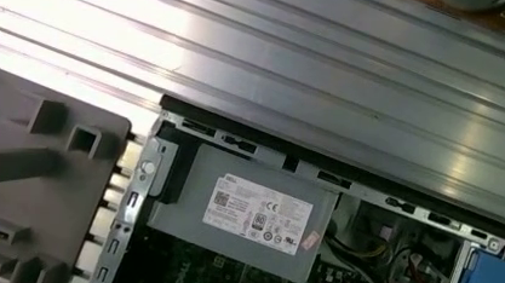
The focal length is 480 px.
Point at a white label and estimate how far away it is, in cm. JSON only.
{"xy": [264, 215], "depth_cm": 38.0}
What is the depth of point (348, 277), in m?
0.52
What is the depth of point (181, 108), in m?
0.37
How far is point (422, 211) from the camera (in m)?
0.38
